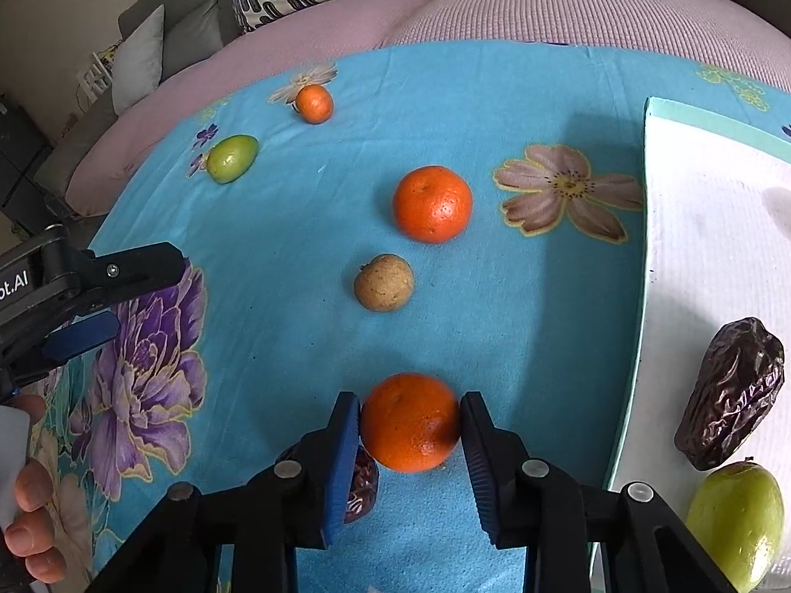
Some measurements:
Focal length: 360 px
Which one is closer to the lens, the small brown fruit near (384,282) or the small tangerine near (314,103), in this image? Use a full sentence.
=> Depth-wise, of the small brown fruit near (384,282) and the small tangerine near (314,103), the nearer is the small brown fruit.
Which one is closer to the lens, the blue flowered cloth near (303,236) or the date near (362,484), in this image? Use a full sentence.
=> Depth-wise, of the blue flowered cloth near (303,236) and the date near (362,484), the nearer is the date.
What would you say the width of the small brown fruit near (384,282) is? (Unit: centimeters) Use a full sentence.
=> The true width of the small brown fruit near (384,282) is 2.7 cm.
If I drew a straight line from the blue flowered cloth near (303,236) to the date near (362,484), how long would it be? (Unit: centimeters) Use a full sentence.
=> The distance of the blue flowered cloth near (303,236) from the date near (362,484) is about 14.8 cm.
